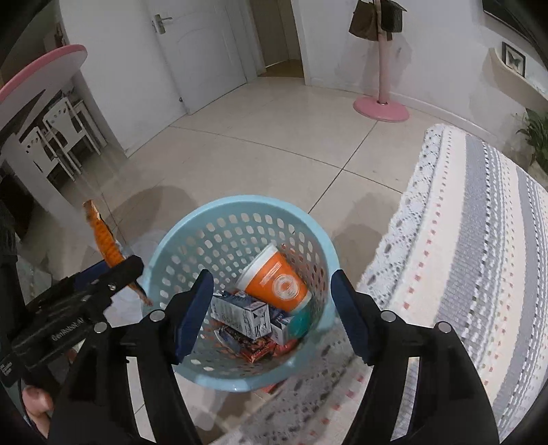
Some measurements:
depth of the orange paper cup seen at (277,281) Answer: 1.1 feet
depth of the surface at (219,84) Answer: 5.4 feet
depth of the surface at (284,93) Answer: 4.8 feet
depth of the surface at (215,119) Answer: 4.5 feet
depth of the surface at (367,189) Answer: 2.4 feet
depth of the surface at (270,42) Answer: 6.6 feet
Depth reading at the surface at (300,125)? Answer: 3.5 feet
Distance of the surface at (196,153) from the lens? Answer: 3.6 feet
